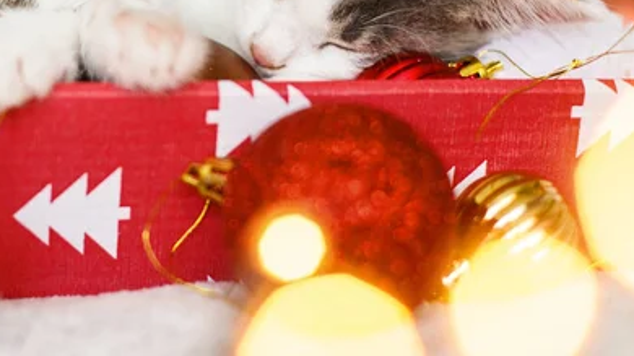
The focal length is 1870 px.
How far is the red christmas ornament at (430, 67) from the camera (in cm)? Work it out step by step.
Endpoints: (368, 67), (502, 67)
Real size ≈ 4.0 cm
Size in the image = 502 - 368 = 134 px
Distance from the camera = focal length · real size / size in the image = 1870 · 4.0 / 134 = 55.8 cm
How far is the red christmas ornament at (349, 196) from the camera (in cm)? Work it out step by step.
Endpoints: (223, 204), (454, 204)
Real size ≈ 6.0 cm
Size in the image = 454 - 223 = 231 px
Distance from the camera = focal length · real size / size in the image = 1870 · 6.0 / 231 = 48.6 cm
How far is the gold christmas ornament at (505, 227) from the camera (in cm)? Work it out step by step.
Endpoints: (442, 281), (581, 236)
Real size ≈ 4.0 cm
Size in the image = √((581 - 442)² + (281 - 236)²) = 146 px
Distance from the camera = focal length · real size / size in the image = 1870 · 4.0 / 146 = 51.2 cm
